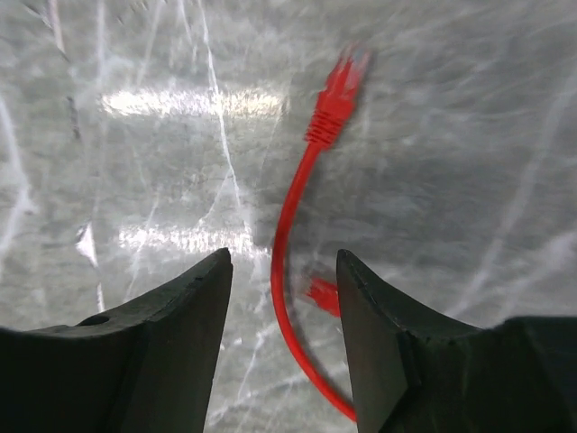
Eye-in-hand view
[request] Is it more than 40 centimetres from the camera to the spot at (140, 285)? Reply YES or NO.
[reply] NO
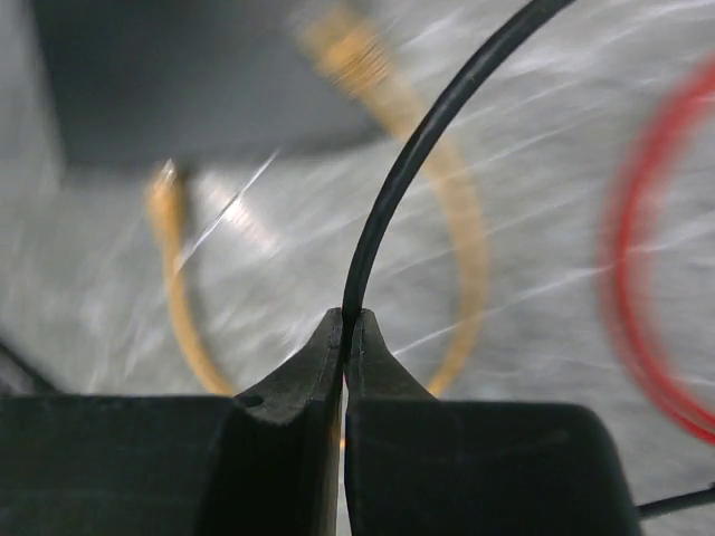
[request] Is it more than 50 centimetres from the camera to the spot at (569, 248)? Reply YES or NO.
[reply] NO
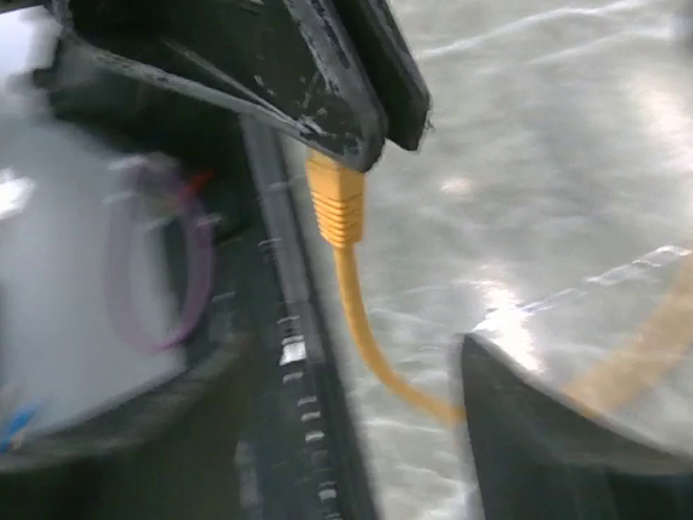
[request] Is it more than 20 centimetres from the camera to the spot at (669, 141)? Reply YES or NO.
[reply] YES
